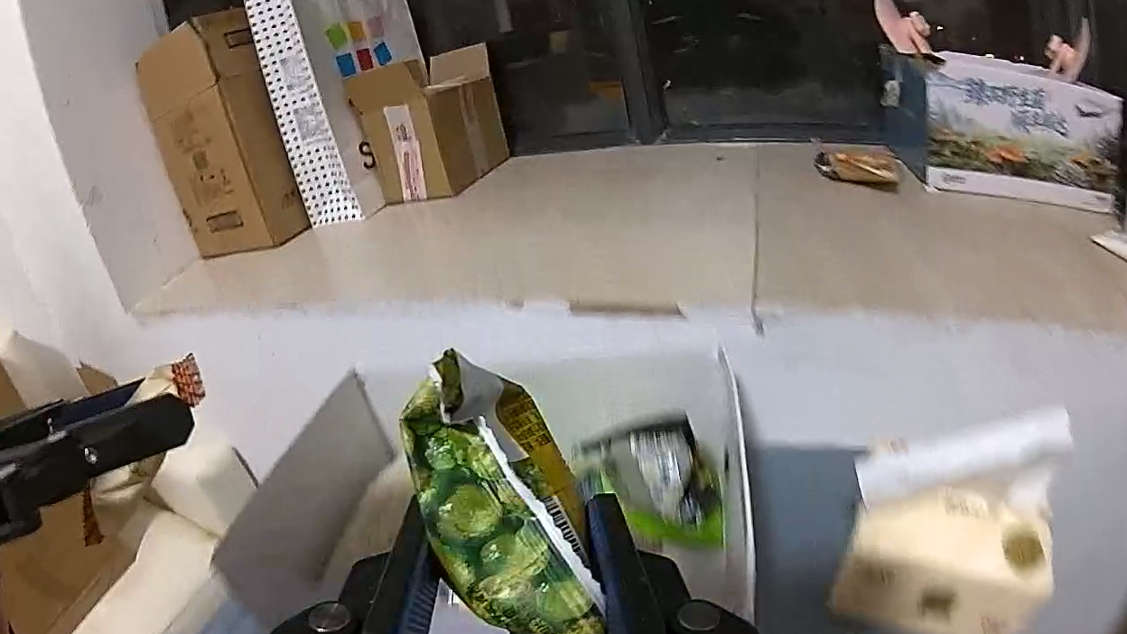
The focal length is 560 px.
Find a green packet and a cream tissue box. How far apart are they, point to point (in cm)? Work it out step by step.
Green packet: pixel (496, 488), depth ≈ 10.0 cm
Cream tissue box: pixel (947, 557), depth ≈ 21.0 cm
Gap in the image plane ≈ 24.4 cm
Depth gap = 21.0 - 10.0 = 11.0 cm
Distance = √(gap in the image plane² + depth gap²) = √(24.4² + 11.0²) = 26.8 cm
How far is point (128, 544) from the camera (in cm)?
79.8
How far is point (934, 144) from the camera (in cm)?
44.7
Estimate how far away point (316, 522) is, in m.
0.369
